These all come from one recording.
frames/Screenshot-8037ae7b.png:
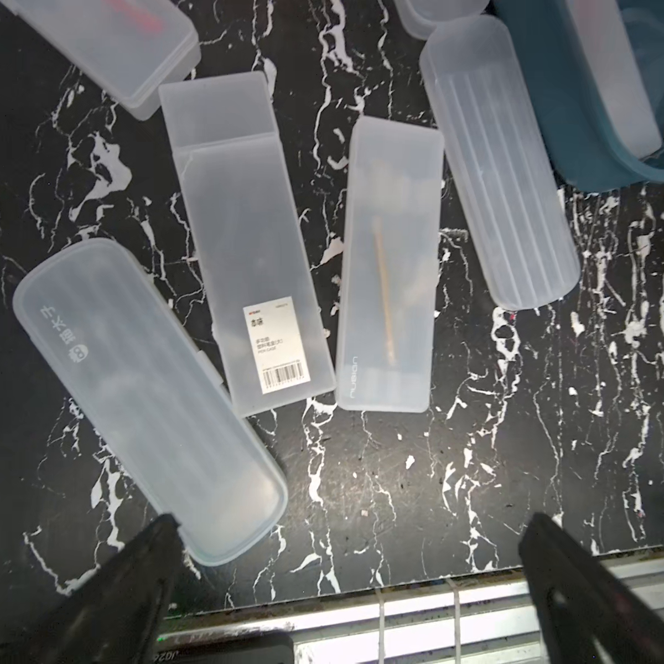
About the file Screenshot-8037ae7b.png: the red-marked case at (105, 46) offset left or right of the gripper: Left 15.7 centimetres.
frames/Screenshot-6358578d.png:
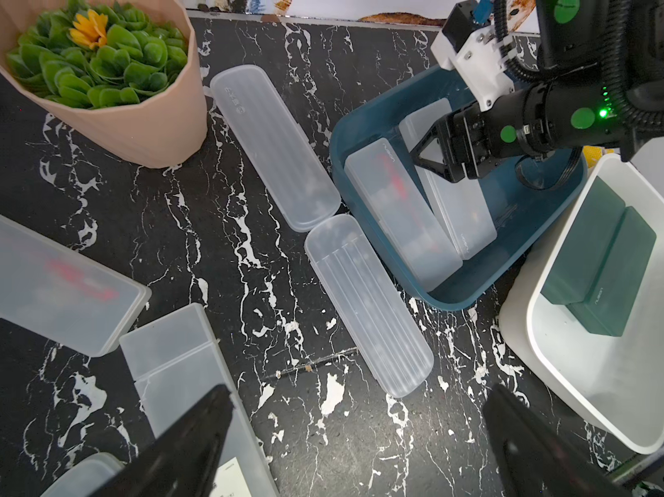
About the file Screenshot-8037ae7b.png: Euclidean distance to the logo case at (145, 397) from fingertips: 20.8 centimetres.
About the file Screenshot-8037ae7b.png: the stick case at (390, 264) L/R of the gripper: Right.
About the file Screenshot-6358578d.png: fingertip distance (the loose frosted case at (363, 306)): 25.0 centimetres.
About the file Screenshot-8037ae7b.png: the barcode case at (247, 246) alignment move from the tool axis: Left 7.1 centimetres; up 1.9 centimetres.
